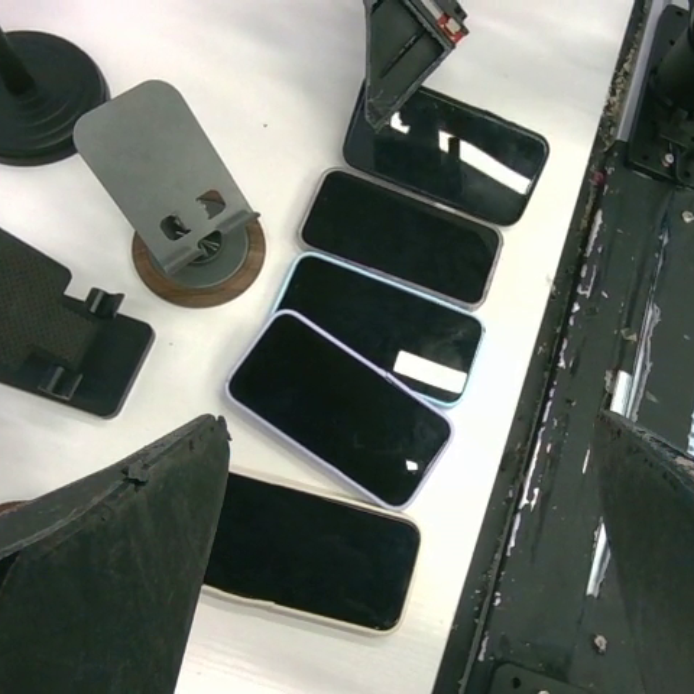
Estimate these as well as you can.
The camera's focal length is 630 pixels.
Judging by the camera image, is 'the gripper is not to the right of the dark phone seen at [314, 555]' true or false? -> false
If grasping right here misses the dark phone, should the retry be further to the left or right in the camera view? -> left
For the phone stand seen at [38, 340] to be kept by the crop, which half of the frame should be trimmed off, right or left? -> right
